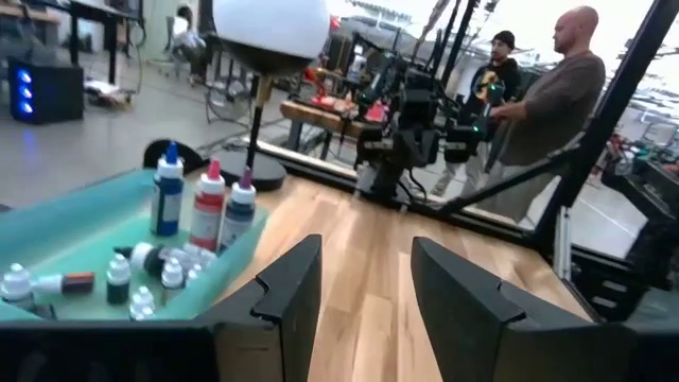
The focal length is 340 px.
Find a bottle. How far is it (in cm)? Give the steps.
Location: (168, 179)
Edge pixels: (163, 236), (172, 142)
Span in pixels = sqrt((172 - 163)^2 + (236 - 142)^2) = 94 px
Physical span ≈ 12.4 cm
Distance = focal length * physical span / span in pixels = 340 * 12.4 / 94 = 44.9 cm
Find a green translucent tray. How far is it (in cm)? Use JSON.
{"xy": [59, 235], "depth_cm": 37.0}
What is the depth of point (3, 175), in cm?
202.1
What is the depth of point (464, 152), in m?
0.60
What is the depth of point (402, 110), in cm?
58.7
